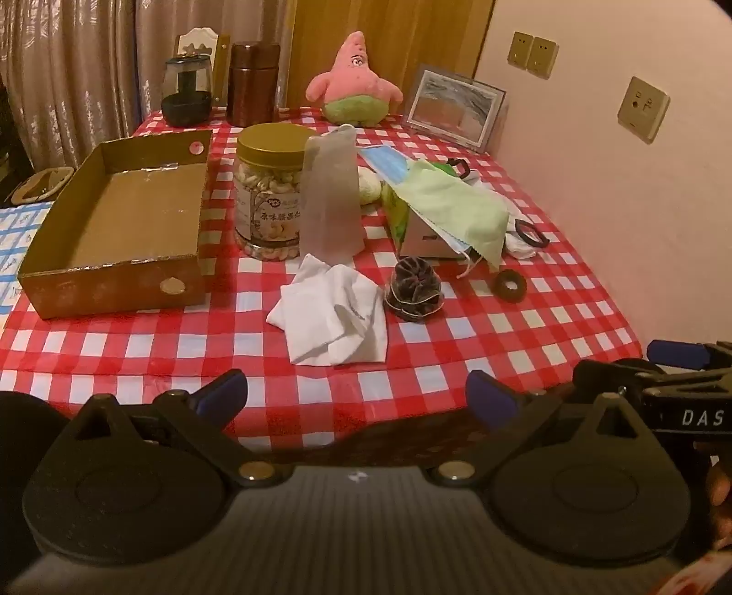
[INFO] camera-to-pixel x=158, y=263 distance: 10.6 inches
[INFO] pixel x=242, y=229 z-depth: 14.6 inches
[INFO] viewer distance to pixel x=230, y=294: 13.5 inches
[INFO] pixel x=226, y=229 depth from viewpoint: 16.4 inches
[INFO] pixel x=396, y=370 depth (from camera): 12.1 inches
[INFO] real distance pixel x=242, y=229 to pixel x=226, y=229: 2.3 inches
